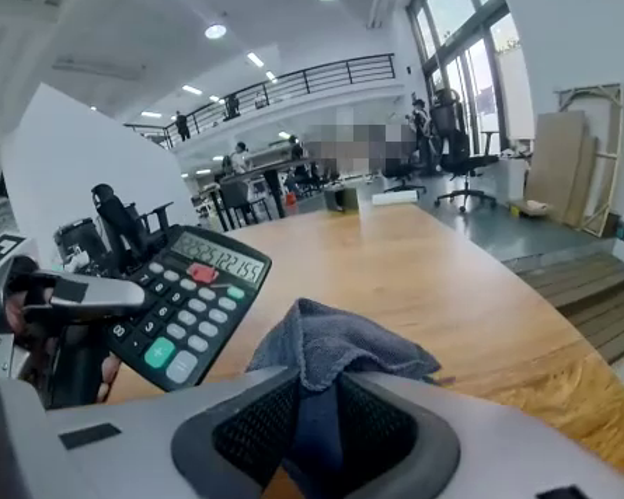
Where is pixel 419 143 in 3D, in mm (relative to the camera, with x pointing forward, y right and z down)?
(4271, 2431, -2458)

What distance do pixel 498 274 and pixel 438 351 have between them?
0.178 meters

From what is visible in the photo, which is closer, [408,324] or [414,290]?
[408,324]

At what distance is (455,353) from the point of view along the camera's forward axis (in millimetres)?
160

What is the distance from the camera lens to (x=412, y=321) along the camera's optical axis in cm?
21.5

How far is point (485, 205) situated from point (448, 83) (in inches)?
127.16

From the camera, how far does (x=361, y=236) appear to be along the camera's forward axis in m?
0.506

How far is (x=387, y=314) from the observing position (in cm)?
23.7

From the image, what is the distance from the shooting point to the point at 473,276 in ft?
0.836

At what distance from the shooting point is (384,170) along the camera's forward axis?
2.760m

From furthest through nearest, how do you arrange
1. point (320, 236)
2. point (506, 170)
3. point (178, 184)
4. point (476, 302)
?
point (178, 184), point (506, 170), point (320, 236), point (476, 302)

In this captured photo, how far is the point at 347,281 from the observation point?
0.332 meters

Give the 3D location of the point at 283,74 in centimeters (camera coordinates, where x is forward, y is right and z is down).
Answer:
(506.8, -82.4, -491.8)

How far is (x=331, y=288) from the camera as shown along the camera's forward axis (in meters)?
0.325

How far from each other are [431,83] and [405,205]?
543.8cm

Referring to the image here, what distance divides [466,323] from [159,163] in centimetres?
566.1

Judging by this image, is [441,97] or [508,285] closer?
[508,285]

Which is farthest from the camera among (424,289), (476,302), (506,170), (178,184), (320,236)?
(178,184)

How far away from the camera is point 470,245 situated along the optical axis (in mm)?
334

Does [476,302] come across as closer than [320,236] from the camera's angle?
Yes

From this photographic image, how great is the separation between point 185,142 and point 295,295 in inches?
275.00

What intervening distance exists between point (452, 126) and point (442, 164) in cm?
41.7

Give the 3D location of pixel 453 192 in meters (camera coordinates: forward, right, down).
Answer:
(2.176, 1.656, -0.694)
